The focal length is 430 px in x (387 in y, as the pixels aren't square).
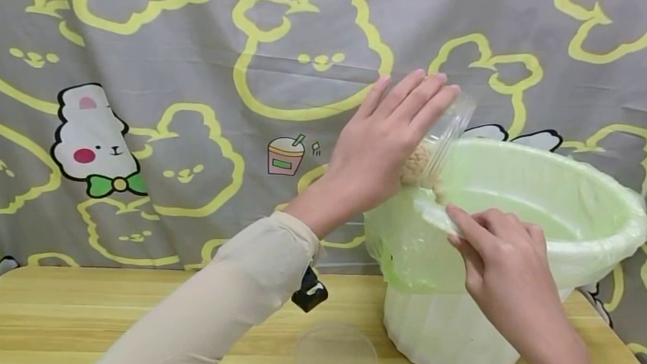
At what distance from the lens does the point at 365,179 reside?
375 mm

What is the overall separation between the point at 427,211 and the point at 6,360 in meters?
0.586

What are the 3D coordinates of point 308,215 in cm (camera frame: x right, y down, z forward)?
(-1.3, 3.2, 36.1)

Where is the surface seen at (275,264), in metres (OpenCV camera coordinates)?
(-0.038, 0.072, 0.326)

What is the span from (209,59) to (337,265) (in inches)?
16.75

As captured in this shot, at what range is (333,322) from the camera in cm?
64.8

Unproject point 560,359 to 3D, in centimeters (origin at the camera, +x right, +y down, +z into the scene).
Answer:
(18.0, 15.1, 32.9)

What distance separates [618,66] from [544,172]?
7.39 inches

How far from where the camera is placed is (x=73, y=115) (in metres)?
0.571

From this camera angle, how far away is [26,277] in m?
0.669

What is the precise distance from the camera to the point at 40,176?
61.2cm

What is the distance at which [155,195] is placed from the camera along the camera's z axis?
60.8 centimetres

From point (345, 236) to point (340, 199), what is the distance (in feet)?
1.173

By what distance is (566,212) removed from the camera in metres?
0.578

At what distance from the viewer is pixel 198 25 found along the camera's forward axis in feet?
1.763

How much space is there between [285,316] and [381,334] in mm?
152

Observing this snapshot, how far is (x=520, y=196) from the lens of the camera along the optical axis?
622mm

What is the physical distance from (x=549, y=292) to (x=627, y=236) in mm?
132
